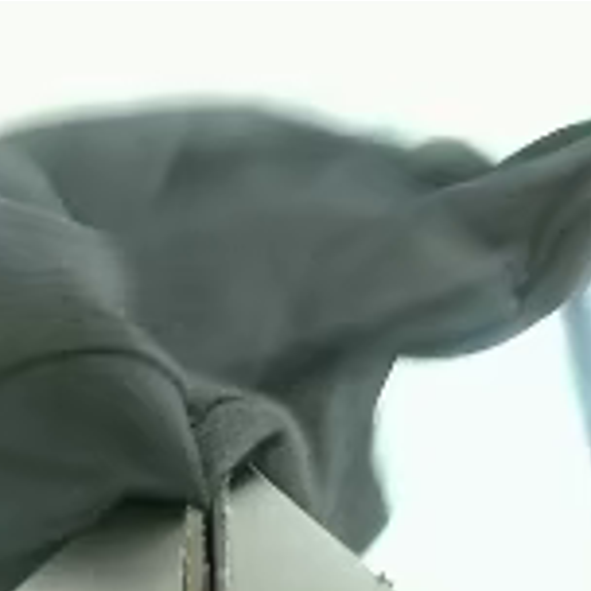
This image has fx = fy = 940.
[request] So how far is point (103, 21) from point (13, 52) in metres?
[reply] 0.044
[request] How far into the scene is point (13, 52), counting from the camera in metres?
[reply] 0.331
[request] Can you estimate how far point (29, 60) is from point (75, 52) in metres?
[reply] 0.022
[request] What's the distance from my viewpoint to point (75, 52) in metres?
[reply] 0.352
